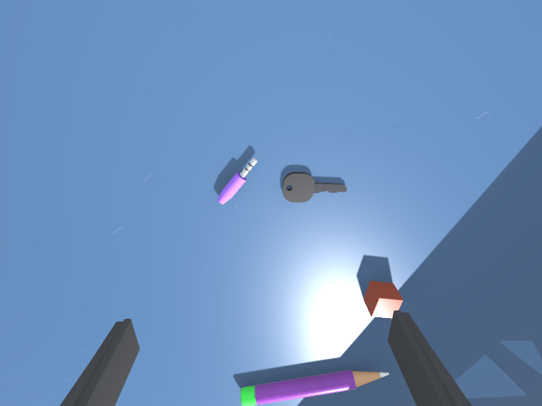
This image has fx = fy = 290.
Question: Estimate depth: the plug at x=235, y=183. Answer in a sentence.
Answer: The depth is 17.6 cm.

Question: I wonder if pixel x=230, y=136 is further away from the camera than the marker at x=306, y=386.
Answer: no

Question: Quick sanity check: pixel x=497, y=252 more than 10 cm out from the camera?
Answer: yes

Question: The key at x=306, y=187 — depth? Tell me briefly.
Answer: Somewhere near 18.4 cm.

Question: Which would the camera see as farther away: pixel x=437, y=291 or pixel x=184, y=230? Answer in a sentence.
Answer: Pixel x=437, y=291 is deeper.

Question: Say how much deeper the block at x=382, y=299 sits than pixel x=82, y=19. Tell me briefly.
Answer: About 6.3 cm.

